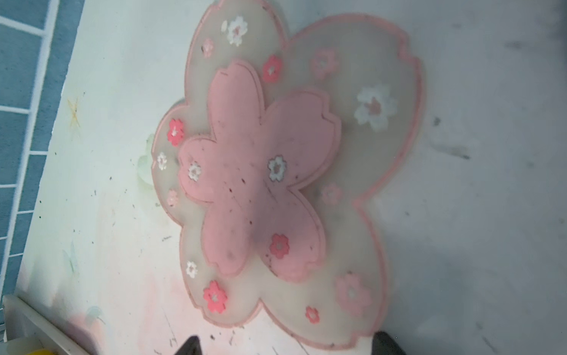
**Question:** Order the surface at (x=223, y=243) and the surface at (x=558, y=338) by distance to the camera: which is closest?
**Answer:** The surface at (x=558, y=338).

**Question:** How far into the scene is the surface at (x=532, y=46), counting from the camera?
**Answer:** 7.1cm.

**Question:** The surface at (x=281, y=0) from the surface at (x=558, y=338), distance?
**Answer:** 14.1cm.

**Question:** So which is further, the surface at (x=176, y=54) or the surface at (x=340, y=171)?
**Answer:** The surface at (x=176, y=54).

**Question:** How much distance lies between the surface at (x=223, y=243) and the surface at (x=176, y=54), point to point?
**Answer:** 10.8cm.

